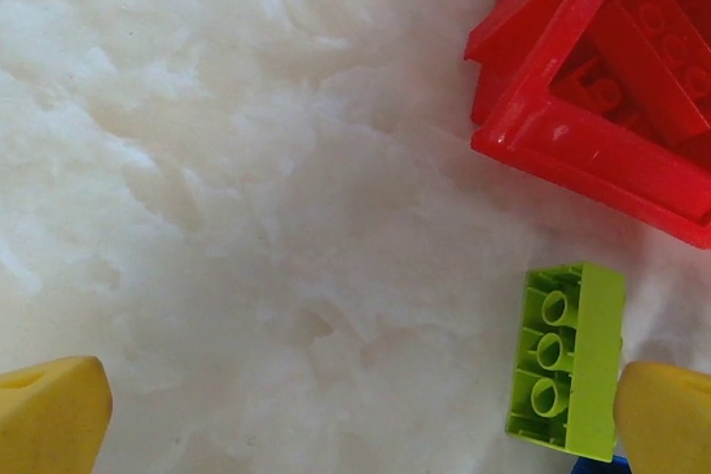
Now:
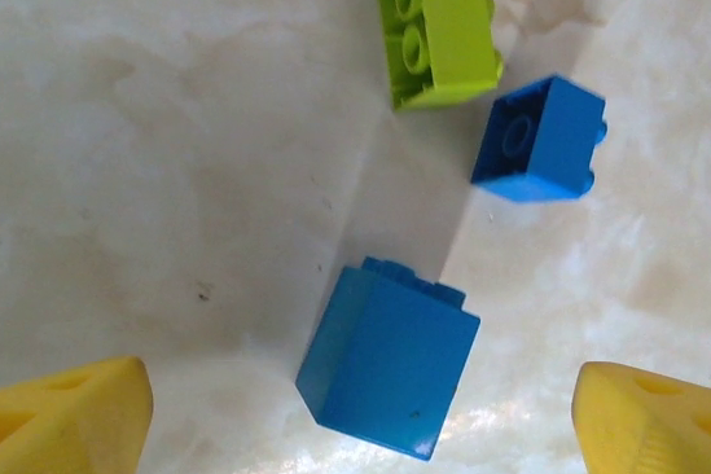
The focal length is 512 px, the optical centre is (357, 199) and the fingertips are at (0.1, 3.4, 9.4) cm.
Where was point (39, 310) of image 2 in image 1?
out of view
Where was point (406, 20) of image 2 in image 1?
[545, 369]
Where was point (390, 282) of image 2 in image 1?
out of view
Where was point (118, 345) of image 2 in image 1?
out of view
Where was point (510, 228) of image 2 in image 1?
out of view
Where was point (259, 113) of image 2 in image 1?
[407, 398]
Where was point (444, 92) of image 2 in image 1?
[569, 453]
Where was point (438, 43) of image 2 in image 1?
[577, 414]
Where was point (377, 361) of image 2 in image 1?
out of view
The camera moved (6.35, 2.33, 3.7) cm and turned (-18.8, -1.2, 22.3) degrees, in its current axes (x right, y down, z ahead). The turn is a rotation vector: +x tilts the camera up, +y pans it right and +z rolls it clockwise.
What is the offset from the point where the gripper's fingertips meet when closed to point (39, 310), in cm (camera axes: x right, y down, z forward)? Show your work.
Same point in image 1: out of view, so can't triangulate
Depth ≈ 13.1 cm
Right of the camera ≈ -8.3 cm
Down from the camera ≈ 2.9 cm
From the fingertips = (right, down, depth) − fingertips = (-8.3, 2.9, 13.1) − (0.1, 3.4, 9.4) = (-8.4, -0.5, 3.7) cm
Between the fingers? no
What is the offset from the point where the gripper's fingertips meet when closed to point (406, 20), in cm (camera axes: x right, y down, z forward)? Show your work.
Same point in image 1: (545, 369)
Lens distortion: small
Corrected for the turn = (545, 369) rotated by (18.8, 1.2, -22.3) degrees = (569, 117)
Parallax in x = 569 − 406 = 163 px
Pixels from centre = 569 − 357 = 212 px
Depth = (focal length × move right − pixels from centre × move ahead) / parallax = (512 × 6.35 − 212 × 3.7) / 163 = (3251.2 − 784.4) / 163 = 2466.8 / 163 = 15.1 cm
Right of the camera = (x − centre x) × depth / focal length = (406 − 357) × 15.1 / 512 = 1.4 cm
Down from the camera = (y − centre y) × depth / focal length = (20 − 199) × 15.1 / 512 = -5.3 cm
From the fingertips = (right, down, depth) − fingertips = (1.4, -5.3, 15.1) − (0.1, 3.4, 9.4) = (1.3, -8.7, 5.7) cm
Between the fingers? no
